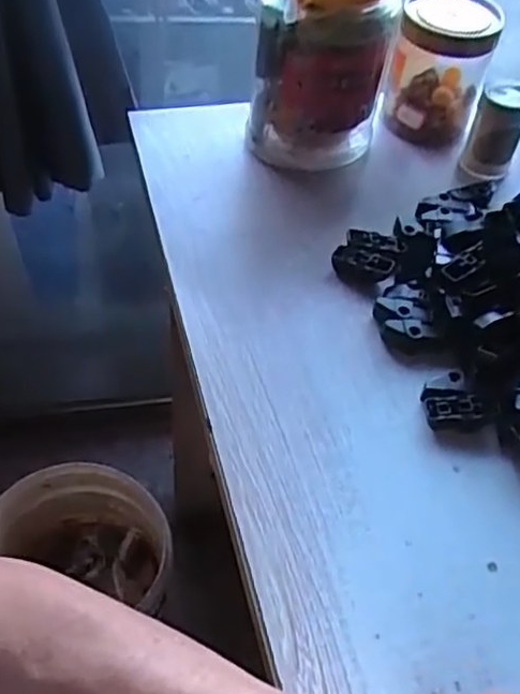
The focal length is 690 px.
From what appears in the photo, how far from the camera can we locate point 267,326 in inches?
20.18

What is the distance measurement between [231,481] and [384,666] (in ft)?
0.453

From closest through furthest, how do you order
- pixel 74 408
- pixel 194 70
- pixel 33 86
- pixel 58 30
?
pixel 58 30
pixel 33 86
pixel 194 70
pixel 74 408

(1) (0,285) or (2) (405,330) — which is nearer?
(2) (405,330)

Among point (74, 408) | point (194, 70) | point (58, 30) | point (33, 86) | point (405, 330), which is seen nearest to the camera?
point (405, 330)

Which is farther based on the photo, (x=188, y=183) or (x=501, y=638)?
(x=188, y=183)

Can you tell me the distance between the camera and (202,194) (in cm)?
59.2

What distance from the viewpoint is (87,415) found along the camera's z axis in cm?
129.9

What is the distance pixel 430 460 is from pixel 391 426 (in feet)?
0.110

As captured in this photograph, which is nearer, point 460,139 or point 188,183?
point 188,183

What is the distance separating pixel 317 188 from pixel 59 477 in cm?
61.6

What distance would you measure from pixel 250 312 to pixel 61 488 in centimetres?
62.6

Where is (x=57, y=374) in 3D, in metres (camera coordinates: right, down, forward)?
(-0.402, 0.056, 1.364)

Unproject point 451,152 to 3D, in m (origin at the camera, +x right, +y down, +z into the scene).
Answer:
(0.182, -0.183, 0.671)

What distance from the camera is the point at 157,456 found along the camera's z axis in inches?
50.91

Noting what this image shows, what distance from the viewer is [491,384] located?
17.91 inches

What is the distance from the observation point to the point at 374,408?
467mm

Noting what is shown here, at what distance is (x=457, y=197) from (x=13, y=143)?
41.4 centimetres

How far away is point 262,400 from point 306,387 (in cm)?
3.3

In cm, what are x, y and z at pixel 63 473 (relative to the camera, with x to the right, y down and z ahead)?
(-28.7, 18.5, 99.7)

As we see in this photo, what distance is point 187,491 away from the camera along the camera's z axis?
4.209 feet

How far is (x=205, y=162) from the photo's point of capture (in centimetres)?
63.0

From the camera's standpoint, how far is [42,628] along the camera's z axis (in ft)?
1.006
